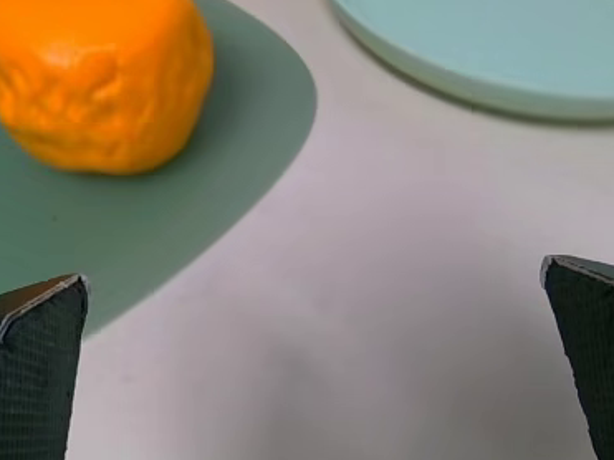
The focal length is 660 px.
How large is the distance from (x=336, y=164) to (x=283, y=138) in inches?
0.85

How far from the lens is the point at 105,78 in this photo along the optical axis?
0.566 feet

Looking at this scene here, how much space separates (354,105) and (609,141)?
0.09m

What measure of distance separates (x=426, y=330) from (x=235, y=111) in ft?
0.34

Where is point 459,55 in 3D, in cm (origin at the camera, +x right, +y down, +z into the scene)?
(5.5, -6.4, 24.8)

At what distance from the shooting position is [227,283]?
7.32 inches

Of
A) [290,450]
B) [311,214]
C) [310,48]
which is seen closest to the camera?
[290,450]

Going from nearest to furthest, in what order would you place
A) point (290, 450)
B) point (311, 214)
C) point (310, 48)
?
point (290, 450), point (311, 214), point (310, 48)

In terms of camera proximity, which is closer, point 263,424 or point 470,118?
point 263,424

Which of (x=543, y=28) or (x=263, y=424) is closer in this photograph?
(x=263, y=424)

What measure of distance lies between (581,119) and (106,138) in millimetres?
157

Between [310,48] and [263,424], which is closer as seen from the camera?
[263,424]

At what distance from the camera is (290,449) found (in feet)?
0.51

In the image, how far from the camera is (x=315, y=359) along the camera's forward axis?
0.17 metres

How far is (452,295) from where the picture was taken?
18.4cm

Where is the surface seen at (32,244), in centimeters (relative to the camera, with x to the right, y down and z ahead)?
(-8.3, 0.4, 19.1)

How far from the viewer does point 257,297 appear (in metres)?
0.18

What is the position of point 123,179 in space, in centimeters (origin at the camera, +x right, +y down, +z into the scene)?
(-5.9, -1.6, 20.9)

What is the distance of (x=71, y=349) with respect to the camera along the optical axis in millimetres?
88

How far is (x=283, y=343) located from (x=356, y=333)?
0.065 feet

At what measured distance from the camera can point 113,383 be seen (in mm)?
165

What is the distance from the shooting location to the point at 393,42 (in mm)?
237
